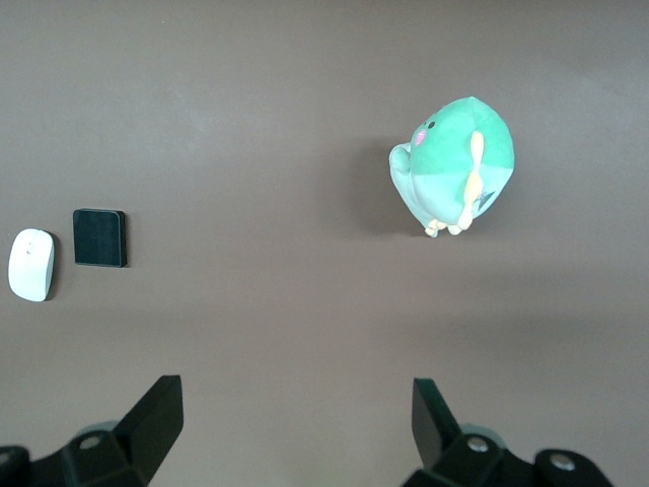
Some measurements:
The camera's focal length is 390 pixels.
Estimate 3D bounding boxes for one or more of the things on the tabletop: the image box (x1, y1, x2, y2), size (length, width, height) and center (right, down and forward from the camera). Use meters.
teal plush toy: [389, 97, 514, 237]; [0.116, 0.115, 0.182]; [0.141, -0.085, 0.461] m

